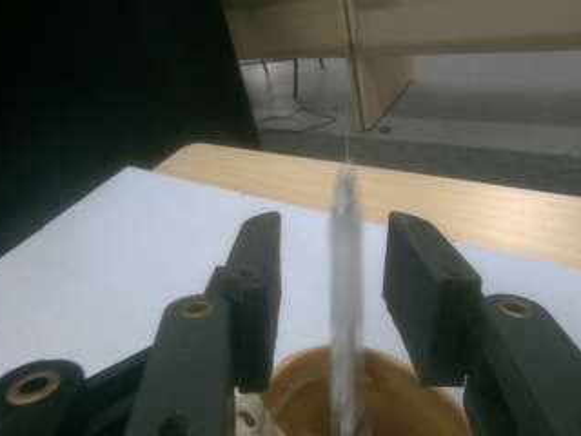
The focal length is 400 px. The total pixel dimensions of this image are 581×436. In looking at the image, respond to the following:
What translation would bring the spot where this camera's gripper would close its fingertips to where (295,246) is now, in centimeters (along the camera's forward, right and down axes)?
(19.8, -0.7, 1.3)

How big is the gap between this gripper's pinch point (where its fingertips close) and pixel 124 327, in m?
0.230

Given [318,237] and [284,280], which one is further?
[318,237]

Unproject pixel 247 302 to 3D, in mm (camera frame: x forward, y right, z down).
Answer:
(74, -8, 16)

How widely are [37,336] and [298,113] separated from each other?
1.909 meters

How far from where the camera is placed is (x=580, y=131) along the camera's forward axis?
1.441m

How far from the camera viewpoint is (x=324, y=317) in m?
0.252

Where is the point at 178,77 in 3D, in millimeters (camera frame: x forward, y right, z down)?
(1082, -304, -385)

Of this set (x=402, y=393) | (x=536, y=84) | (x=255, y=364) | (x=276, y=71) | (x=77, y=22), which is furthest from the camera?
(x=276, y=71)

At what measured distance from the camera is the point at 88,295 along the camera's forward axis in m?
0.324

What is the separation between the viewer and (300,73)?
2.467 m

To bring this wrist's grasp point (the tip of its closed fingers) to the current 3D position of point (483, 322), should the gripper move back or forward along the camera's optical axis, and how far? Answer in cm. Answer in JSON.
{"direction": "back", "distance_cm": 4.4}

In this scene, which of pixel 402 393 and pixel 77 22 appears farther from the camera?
pixel 77 22

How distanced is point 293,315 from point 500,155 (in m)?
1.450

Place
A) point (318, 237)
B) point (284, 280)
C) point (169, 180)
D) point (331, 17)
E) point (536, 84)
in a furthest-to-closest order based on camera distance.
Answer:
point (536, 84) → point (331, 17) → point (169, 180) → point (318, 237) → point (284, 280)

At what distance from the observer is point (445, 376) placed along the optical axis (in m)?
0.079

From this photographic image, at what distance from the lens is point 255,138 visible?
4.594 feet

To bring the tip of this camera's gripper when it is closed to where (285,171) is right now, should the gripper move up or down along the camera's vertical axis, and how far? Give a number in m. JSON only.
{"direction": "up", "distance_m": 0.059}

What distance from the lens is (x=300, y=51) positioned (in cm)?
162.0

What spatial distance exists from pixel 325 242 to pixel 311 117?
5.829ft

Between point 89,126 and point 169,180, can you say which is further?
point 89,126

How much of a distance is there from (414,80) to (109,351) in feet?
7.024

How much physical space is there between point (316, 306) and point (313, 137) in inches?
64.94

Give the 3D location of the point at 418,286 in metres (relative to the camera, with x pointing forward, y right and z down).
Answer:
(0.082, 0.027, 0.014)

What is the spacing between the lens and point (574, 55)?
74.99 inches

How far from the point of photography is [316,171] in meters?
0.418

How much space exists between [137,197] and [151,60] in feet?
2.332
